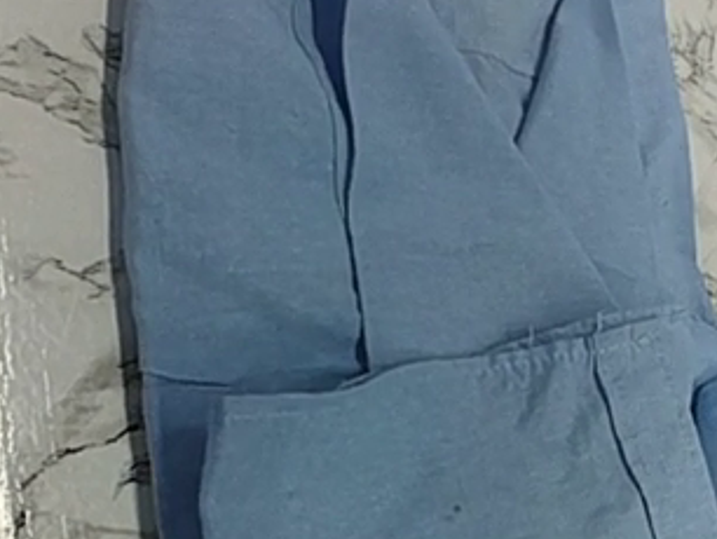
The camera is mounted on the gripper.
Operator: the depth at point (268,425)? Roughly is fine. Say it as you would aloud.
Robot: Seventeen centimetres
Operator: What's the range from the camera to point (193,160)? Roughly is fine. Say it as you would aloud.
Robot: Twenty centimetres
Operator: Give me the direct distance from point (664,48) to point (268,425). Roughly is fine. Say it as you would aloud.
Robot: Twenty-nine centimetres
Operator: Need the farther of point (521,151) and point (664,48) from the camera.
Robot: Point (664,48)
Operator: In this picture, how far from the camera is point (87,36)? Roughly is fine. Say it as you would aloud.
Robot: Twenty-one centimetres
Operator: how far between point (15,273) and point (521,151)
Roughly is fine. Say it as you would aloud.
Robot: Seventeen centimetres
